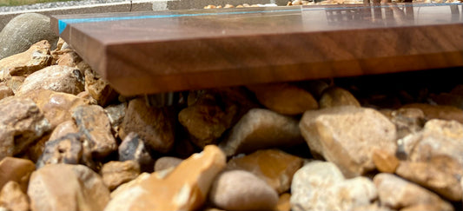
the river rock @ (348, 136) → the tan pebble @ (385, 161) length (centimetres) = 2.4
distance from camera to the spot at pixel (209, 52) (centimetres) = 35.1
camera range to the river rock @ (348, 136) (centimetres) = 35.5
